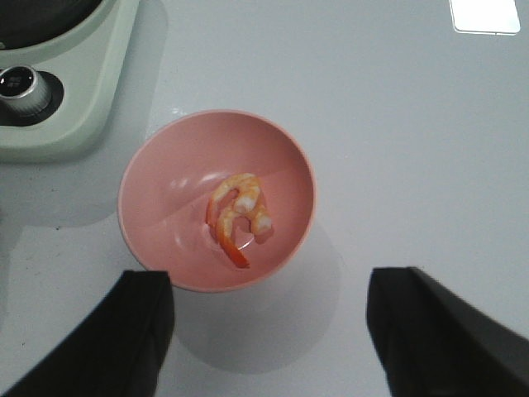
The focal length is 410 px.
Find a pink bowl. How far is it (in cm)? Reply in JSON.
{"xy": [175, 171], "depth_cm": 32.0}
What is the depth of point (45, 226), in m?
0.334
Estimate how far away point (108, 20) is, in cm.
34.8
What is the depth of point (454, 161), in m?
0.358
